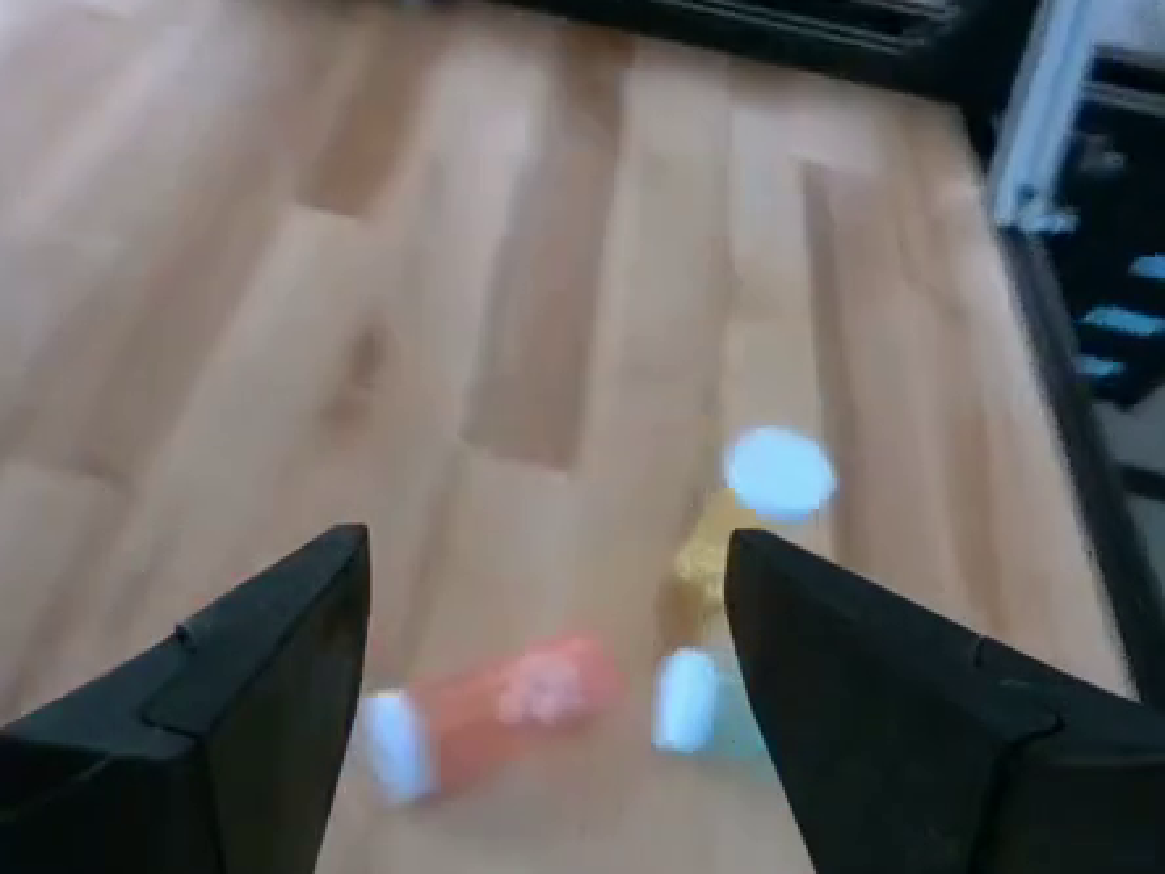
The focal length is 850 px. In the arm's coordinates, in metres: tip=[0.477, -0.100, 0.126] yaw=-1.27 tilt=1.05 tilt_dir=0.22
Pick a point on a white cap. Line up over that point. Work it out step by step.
White cap: at (397, 744)
Going straight down, the gripper lands at: (458, 839)
Error right in the picture: about -0.017 m
Error up in the picture: about 0.018 m
Picture right, in the arm's axes = (cos(yaw), sin(yaw)) = (cos(-1.27), sin(-1.27)) = (0.296, -0.955)
Picture up, in the arm's axes = (-sin(yaw), cos(yaw)) = (0.955, 0.296)
Move = error right * picture right + error up * picture up = -0.017 * (0.296, -0.955) + 0.018 * (0.955, 0.296) = (0.012, 0.022) m
New position = tip + move = (0.477, -0.100) + (0.012, 0.022) = (0.489, -0.078) m
Distance to move = sqrt(0.012^2 + 0.022^2) = 0.025 m
Lined up before the move (within 0.02 m)? 0.025 >= 0.02, so no
